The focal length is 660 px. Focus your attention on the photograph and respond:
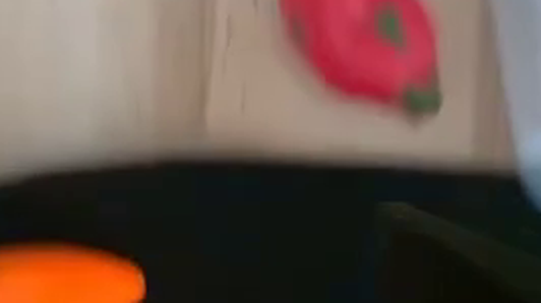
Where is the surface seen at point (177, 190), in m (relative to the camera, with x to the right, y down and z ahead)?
(-0.039, 0.016, 0.274)

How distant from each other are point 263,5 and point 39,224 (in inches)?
5.14

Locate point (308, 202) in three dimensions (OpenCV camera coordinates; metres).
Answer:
(0.014, 0.020, 0.282)

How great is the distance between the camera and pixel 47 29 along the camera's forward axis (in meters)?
0.266

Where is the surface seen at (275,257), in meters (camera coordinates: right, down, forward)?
(0.001, 0.043, 0.283)

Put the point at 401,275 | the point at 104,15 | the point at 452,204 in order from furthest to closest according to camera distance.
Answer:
the point at 452,204 → the point at 104,15 → the point at 401,275

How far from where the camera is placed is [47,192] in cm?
26.8

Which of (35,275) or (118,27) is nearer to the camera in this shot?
(35,275)

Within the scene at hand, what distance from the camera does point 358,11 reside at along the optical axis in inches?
9.29

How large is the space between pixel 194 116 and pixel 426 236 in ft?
0.617

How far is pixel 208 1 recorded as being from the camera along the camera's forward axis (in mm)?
273

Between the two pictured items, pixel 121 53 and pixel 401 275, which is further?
pixel 121 53

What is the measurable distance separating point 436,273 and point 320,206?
0.185 meters

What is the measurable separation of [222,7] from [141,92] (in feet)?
0.161

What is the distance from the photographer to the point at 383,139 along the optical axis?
0.288 metres

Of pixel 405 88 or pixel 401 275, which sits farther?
pixel 405 88

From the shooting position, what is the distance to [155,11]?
27.1cm

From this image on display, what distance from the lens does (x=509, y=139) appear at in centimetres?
29.4

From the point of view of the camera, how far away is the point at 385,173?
285 millimetres

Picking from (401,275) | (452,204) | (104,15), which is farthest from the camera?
(452,204)

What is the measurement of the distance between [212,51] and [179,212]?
0.068m

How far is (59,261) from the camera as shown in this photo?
254mm

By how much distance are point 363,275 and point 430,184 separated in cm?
4.6
